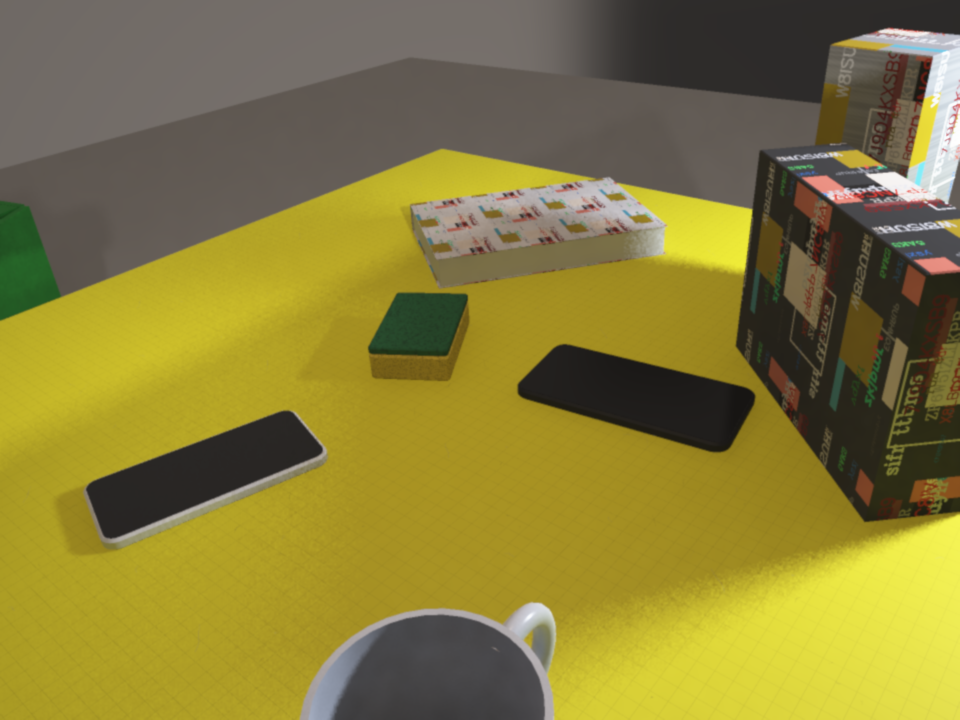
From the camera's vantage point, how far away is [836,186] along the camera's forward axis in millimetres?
485

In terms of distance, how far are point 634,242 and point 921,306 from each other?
1.314ft

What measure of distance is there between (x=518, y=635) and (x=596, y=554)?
0.462 feet

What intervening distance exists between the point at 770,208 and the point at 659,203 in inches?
14.47

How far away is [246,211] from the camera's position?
3.620 m

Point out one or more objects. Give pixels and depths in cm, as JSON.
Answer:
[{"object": "box", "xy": [858, 324], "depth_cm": 44.7}, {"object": "phone", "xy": [640, 396], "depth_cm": 56.8}]

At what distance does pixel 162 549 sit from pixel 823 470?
0.399m

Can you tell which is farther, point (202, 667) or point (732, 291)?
point (732, 291)

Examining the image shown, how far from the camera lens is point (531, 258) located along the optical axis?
75.9 centimetres

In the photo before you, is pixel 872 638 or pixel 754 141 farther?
pixel 754 141

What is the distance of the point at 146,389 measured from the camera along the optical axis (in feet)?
2.058

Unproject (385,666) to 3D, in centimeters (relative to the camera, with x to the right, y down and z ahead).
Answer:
(-3.8, 12.2, 32.4)

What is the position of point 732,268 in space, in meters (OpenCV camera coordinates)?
(0.233, -0.084, 0.754)

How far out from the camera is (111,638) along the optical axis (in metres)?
0.420

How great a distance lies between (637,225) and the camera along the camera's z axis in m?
0.778

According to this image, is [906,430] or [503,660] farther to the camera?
[906,430]

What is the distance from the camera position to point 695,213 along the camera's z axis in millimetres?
875

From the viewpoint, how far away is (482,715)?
13.51 inches
